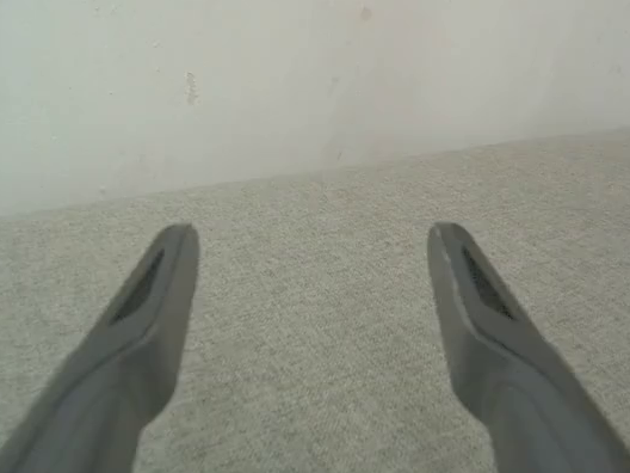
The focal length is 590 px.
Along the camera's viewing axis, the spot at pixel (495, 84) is 19 inches out.
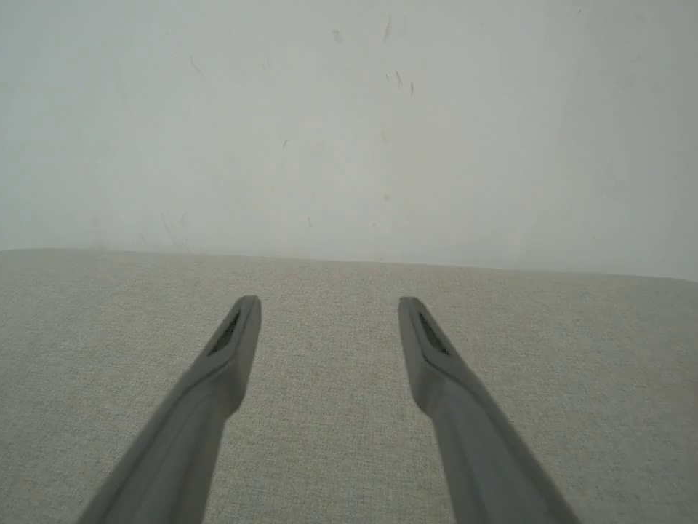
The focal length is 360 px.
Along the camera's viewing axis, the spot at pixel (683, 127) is 18 inches out.
